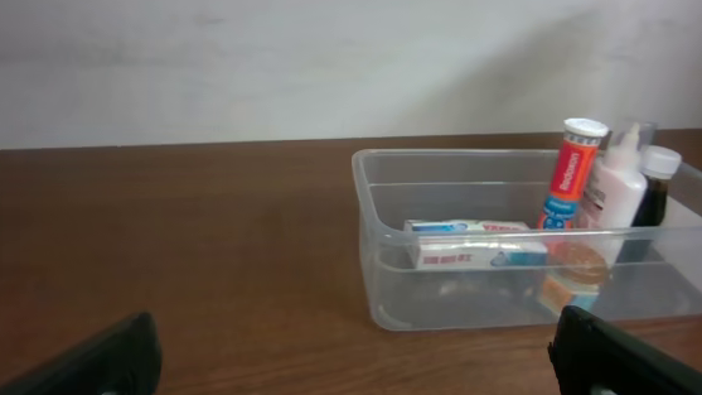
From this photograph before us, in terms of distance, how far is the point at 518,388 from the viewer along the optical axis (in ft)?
0.924

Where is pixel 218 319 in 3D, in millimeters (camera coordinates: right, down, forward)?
(-103, 95, 322)

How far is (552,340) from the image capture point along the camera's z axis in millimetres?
320

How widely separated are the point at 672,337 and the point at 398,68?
18.12 inches

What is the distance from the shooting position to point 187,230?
16.49 inches

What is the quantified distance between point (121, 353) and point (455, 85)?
0.634m

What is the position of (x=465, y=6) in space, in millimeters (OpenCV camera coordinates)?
(168, -279, 586)

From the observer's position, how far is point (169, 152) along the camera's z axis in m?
0.574

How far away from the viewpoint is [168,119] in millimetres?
581

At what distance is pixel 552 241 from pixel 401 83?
16.12 inches

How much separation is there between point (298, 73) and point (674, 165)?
18.01 inches

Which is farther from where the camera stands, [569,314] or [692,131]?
[692,131]

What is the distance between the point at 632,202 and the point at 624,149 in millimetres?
46

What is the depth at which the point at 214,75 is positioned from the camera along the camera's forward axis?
0.564m

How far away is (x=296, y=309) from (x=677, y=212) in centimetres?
36.0

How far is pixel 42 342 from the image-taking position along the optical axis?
0.972 feet

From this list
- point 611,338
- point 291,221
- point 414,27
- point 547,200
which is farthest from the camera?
point 414,27

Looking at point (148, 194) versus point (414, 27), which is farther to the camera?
point (414, 27)

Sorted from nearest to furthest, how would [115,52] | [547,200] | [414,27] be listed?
[547,200] < [115,52] < [414,27]

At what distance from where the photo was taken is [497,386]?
0.282 metres

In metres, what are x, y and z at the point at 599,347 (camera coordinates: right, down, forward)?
(0.047, 0.029, 0.077)

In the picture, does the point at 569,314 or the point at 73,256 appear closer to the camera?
the point at 569,314

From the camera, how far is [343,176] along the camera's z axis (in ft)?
1.765
